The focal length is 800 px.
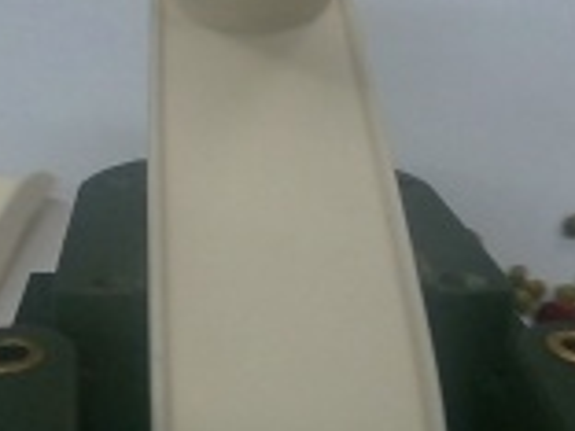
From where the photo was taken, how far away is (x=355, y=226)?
0.078 meters

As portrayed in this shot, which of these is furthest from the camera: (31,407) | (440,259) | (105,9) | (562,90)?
(105,9)

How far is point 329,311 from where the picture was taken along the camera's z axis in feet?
0.239

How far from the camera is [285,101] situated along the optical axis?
86 mm

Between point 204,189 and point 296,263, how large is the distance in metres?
0.012

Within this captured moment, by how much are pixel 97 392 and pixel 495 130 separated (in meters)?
0.150

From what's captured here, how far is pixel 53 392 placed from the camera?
0.066 metres

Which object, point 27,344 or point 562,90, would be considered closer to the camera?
point 27,344

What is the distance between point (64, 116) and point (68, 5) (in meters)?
0.057

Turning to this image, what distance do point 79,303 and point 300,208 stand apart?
0.078ft

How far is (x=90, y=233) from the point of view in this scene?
0.089 meters

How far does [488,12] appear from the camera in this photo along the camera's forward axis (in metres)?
0.235

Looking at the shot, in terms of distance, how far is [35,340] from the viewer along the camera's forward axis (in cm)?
7.3

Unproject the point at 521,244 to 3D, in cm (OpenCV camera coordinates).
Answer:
(5.0, 0.7, 18.1)

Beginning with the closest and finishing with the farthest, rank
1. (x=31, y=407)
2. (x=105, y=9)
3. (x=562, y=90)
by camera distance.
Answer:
(x=31, y=407) → (x=562, y=90) → (x=105, y=9)

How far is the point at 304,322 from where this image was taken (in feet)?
0.236

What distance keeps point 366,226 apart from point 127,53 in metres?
0.180

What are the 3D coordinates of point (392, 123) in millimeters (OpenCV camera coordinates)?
(26, -23, 211)

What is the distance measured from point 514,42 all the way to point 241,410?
18.2 cm

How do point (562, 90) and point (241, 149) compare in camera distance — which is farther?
point (562, 90)

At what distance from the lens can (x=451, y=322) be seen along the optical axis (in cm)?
8.1

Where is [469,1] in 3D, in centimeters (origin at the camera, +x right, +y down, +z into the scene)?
(5.1, -6.1, 23.9)

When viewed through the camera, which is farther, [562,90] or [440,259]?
[562,90]
